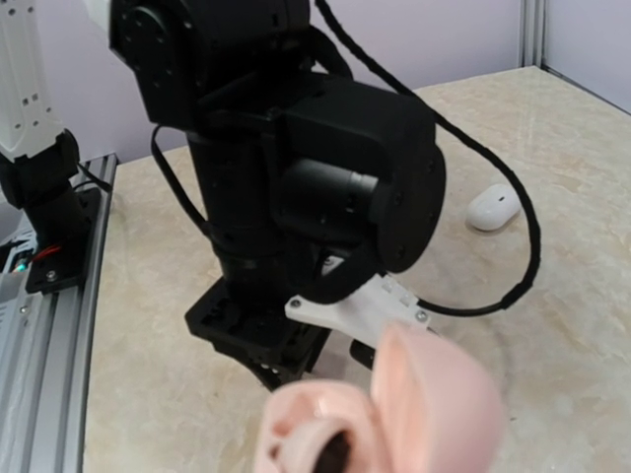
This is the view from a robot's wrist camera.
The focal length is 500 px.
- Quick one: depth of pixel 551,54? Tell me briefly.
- Pixel 551,54 has a depth from the camera of 31.9 in.
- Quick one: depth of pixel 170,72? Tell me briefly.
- Pixel 170,72 has a depth from the camera of 7.5 in.
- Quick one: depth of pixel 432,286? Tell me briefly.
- Pixel 432,286 has a depth from the camera of 16.7 in.
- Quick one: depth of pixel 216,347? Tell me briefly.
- Pixel 216,347 has a depth from the camera of 11.5 in.
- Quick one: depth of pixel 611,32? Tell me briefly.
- Pixel 611,32 has a depth from the camera of 25.5 in.
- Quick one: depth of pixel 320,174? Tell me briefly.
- Pixel 320,174 has a depth from the camera of 7.7 in.
